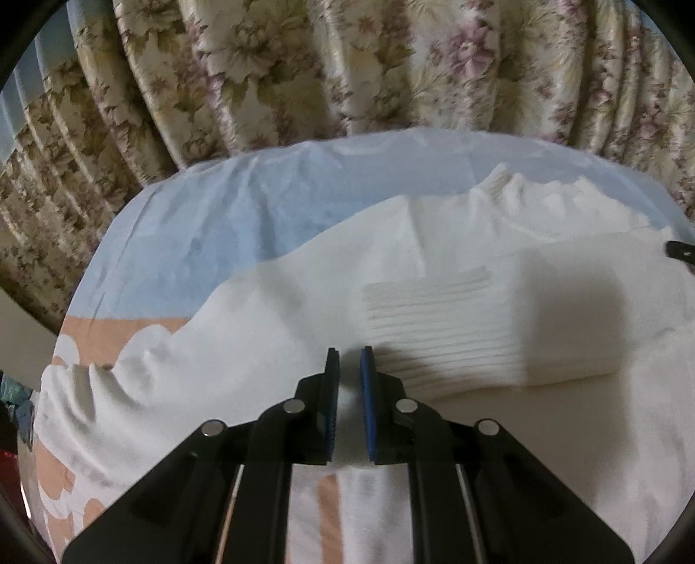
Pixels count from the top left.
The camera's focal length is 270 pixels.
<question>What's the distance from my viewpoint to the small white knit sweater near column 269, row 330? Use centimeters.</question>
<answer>Around 14.2 centimeters.</answer>
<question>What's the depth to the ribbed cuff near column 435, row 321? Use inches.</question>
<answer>Maybe 5.5 inches.</answer>
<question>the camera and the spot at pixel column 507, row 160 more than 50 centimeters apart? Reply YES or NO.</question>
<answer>NO</answer>
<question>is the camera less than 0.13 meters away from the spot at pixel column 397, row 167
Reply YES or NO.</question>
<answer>NO</answer>
